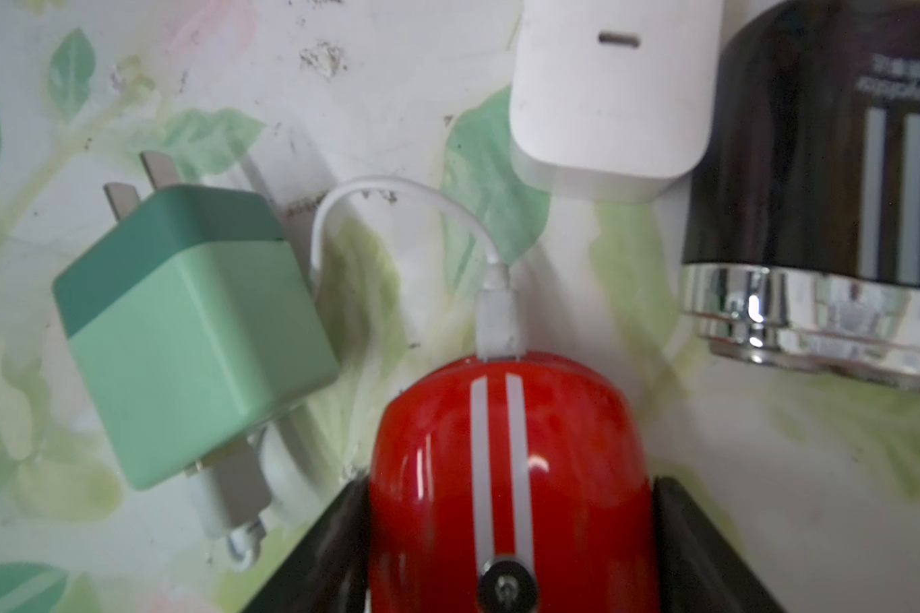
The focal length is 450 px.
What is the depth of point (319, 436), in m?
0.112
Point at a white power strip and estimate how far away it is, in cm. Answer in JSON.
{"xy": [625, 97], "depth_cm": 9.1}
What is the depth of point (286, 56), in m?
0.120
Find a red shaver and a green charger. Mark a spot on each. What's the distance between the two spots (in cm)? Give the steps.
Red shaver: pixel (507, 425), depth ~ 7.6 cm
Green charger: pixel (192, 334), depth ~ 9.1 cm
Gap across the image ~ 6.4 cm
Depth gap = 9.1 - 7.6 = 1.5 cm
Straight-line distance = sqrt(gap across the image**2 + depth gap**2) = sqrt(6.4**2 + 1.5**2) = 6.6 cm
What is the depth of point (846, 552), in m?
0.105
